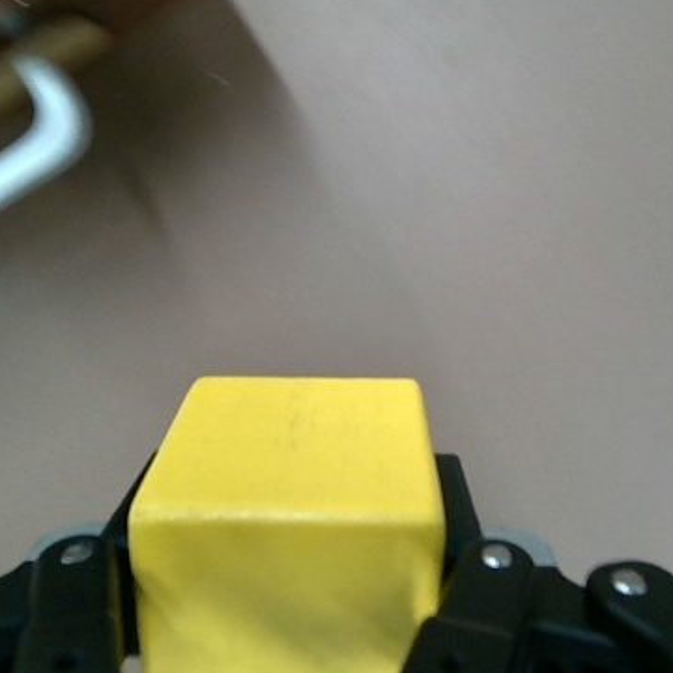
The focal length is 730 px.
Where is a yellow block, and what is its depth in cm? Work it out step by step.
Location: (288, 516)
Edge pixels: (129, 527), (443, 527)
Apparent size = 443 - 129 = 314 px
Physical size ≈ 5.0 cm
Depth = focal length * physical size / apparent size = 730 * 5.0 / 314 = 11.6 cm
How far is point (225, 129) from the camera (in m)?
0.38
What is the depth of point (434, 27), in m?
0.37
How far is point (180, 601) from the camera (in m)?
0.12
